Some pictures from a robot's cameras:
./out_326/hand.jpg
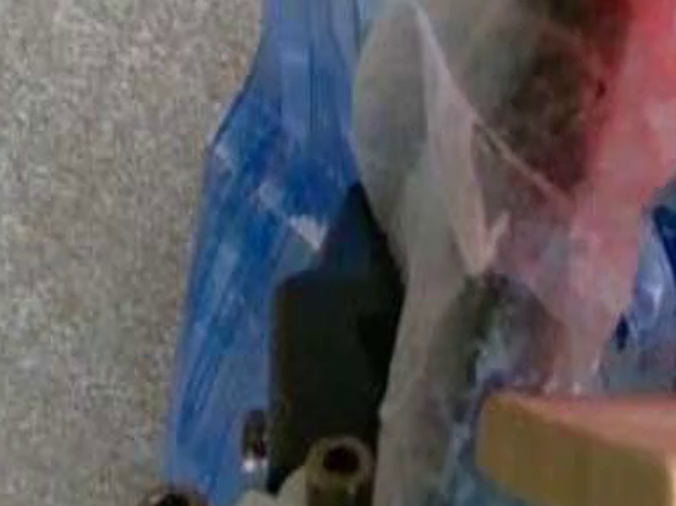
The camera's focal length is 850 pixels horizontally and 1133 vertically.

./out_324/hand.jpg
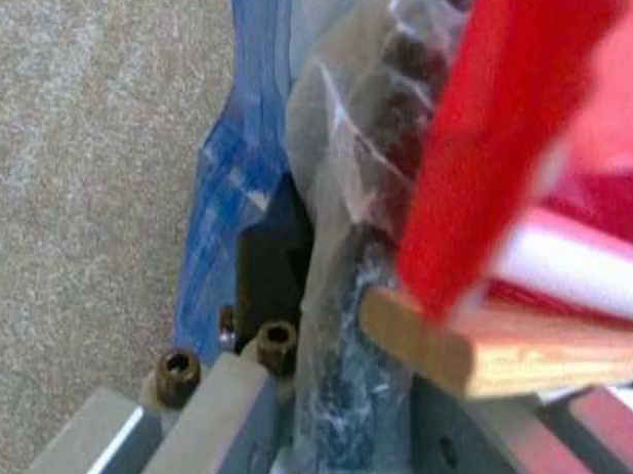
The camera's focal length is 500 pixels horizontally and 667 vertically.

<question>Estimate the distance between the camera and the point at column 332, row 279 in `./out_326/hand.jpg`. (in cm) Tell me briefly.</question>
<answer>Somewhere near 13.2 centimeters.</answer>
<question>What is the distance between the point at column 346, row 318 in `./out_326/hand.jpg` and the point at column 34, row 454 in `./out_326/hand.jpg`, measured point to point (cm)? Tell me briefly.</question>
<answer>Estimated: 27.4 centimeters.</answer>
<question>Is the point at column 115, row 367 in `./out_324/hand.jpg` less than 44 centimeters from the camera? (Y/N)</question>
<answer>Y</answer>
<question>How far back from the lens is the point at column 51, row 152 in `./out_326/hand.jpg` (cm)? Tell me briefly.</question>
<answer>37.4 centimeters.</answer>
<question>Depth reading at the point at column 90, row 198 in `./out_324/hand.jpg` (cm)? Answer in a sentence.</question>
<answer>Its depth is about 34.9 centimeters.</answer>
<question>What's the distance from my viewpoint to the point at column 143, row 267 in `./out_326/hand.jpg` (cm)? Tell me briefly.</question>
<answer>About 37.5 centimeters from the camera.</answer>
